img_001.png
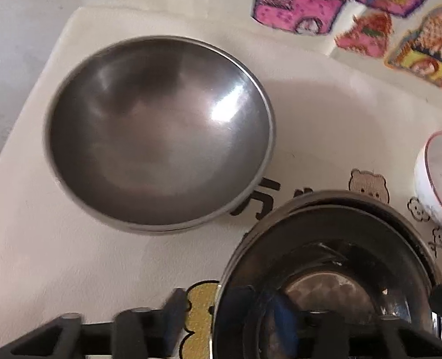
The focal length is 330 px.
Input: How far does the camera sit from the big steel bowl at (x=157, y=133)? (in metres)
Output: That's 0.187 m.
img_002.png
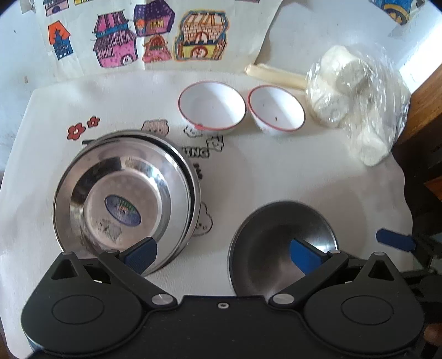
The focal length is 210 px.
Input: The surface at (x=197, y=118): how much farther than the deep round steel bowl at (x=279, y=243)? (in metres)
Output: 0.076 m more distance.
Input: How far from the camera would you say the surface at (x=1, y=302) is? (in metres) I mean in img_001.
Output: It's 0.151 m away.
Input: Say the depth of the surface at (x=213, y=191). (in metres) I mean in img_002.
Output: Roughly 0.244 m.
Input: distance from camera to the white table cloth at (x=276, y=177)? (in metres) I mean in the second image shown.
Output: Looks like 0.268 m.
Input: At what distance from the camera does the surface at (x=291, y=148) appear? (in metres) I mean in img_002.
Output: It's roughly 0.289 m from the lens.
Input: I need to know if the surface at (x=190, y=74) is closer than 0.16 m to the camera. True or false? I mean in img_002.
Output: False
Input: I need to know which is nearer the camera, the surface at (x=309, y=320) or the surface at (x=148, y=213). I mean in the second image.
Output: The closer one is the surface at (x=309, y=320).
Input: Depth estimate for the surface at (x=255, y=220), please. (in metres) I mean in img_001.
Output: Its depth is about 0.203 m.
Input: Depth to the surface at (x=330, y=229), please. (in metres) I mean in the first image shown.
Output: Around 0.180 m.
